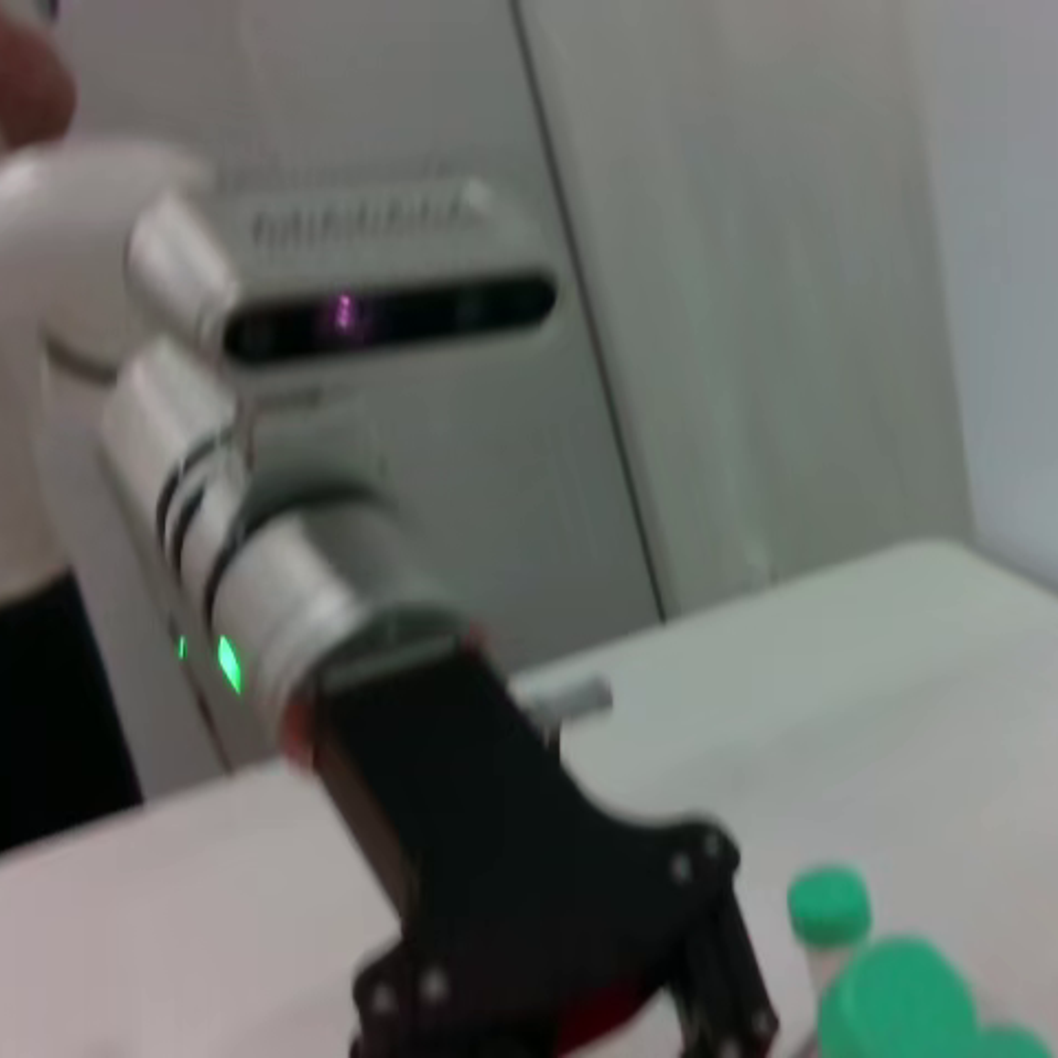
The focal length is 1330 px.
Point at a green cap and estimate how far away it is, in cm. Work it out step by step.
Position in the image: (829, 909)
Edges: (790, 907), (869, 907)
Size in pixels = 869 - 790 = 79 px
Physical size ≈ 2.1 cm
Distance from the camera = focal length · physical size / size in pixels = 1330 · 2.1 / 79 = 35.4 cm
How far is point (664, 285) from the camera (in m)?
1.424
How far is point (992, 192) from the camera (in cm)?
70.7
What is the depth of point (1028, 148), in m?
0.668
